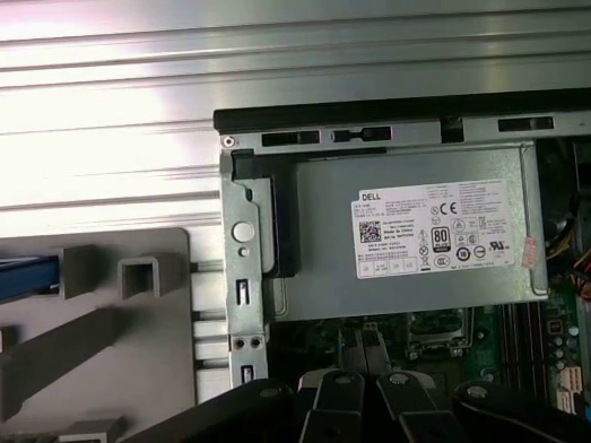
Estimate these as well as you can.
how long is the thing, the white sticker at <418, 228>
Use centimeters. No need to be exact. Answer in JSON.
Answer: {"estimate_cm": 8}
need width of the white sticker at <418, 228>
Use centimeters. No need to be exact. Answer in JSON.
Answer: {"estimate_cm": 4}
